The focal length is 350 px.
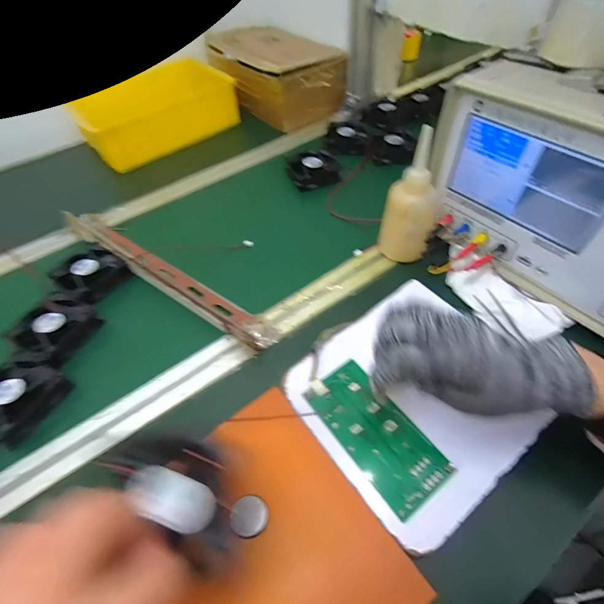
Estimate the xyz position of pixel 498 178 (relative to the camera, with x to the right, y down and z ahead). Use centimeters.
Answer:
(21.2, -13.4, 37.9)

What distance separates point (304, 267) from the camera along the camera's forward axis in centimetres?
58.6

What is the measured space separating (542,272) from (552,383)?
20.1 cm

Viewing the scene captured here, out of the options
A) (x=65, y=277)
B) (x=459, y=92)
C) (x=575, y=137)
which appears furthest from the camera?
(x=65, y=277)

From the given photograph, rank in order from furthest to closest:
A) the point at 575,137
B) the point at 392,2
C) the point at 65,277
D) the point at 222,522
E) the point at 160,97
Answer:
the point at 160,97, the point at 392,2, the point at 65,277, the point at 575,137, the point at 222,522

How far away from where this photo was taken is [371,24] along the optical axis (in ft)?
2.029

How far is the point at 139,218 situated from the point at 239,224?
0.157m

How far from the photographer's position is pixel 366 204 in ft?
1.798

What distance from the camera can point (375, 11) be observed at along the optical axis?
1.986 ft

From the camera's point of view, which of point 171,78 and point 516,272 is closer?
point 516,272

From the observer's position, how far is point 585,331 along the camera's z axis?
37.1cm

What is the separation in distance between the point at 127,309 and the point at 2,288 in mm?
261

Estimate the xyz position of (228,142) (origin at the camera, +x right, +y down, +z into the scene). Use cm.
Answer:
(-15.7, -34.2, 74.9)

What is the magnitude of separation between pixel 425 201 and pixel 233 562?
0.375m

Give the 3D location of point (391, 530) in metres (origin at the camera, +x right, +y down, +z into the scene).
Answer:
(0.070, 0.179, 0.275)

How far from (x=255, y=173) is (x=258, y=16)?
0.605 meters

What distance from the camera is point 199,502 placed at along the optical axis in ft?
0.688

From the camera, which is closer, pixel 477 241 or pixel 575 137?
pixel 575 137

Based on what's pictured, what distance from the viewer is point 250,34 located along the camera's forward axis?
0.797 metres

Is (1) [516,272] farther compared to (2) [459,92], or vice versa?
(1) [516,272]

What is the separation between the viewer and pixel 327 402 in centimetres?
34.1

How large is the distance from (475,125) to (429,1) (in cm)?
33.5

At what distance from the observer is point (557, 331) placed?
374 millimetres
